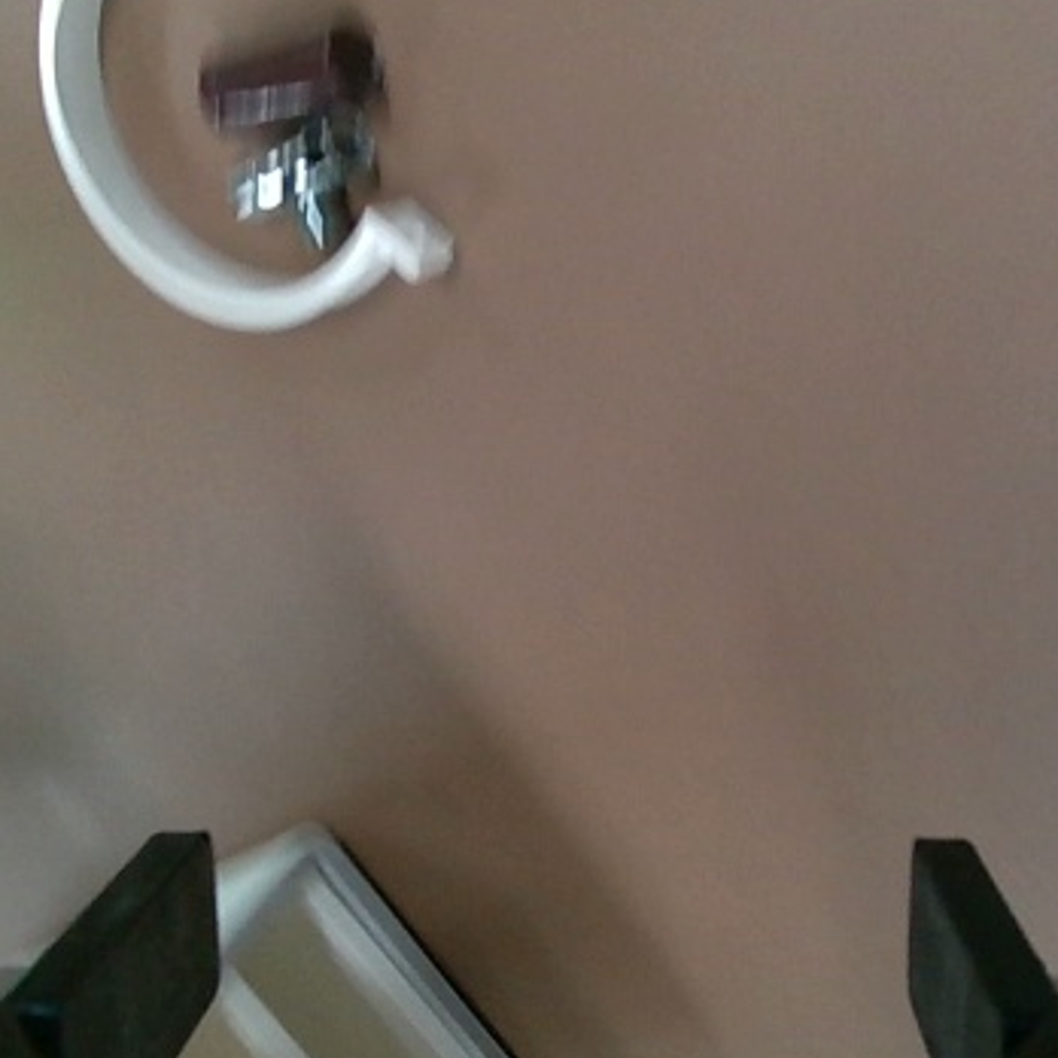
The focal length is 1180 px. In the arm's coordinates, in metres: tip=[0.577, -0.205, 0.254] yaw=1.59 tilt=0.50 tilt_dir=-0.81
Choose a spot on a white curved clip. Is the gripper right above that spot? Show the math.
White curved clip: pixel (244, 299)
Going straight down, the gripper lands at: (895, 341)
Error right in the image ≈ -0.249 m
Error up in the image ≈ -0.003 m
Image right, in the arm's axes = (cos(yaw), sin(yaw)) = (cos(1.59), sin(1.59)) = (-0.019, 1.000)
Image up, in the arm's axes = (-sin(yaw), cos(yaw)) = (-1.000, -0.019)
Move = error right × image right + error up × image up = -0.249 × (-0.019, 1.000) + (-0.003) × (-1.000, -0.019) = (0.008, -0.249) m
Target = tip + move = (0.577, -0.205) + (0.008, -0.249) = (0.585, -0.454) m
Distance to move = √(0.008² + (-0.249)²) = 0.249 m
Lined up (within 0.02 m)? 0.249 ≥ 0.02, so no
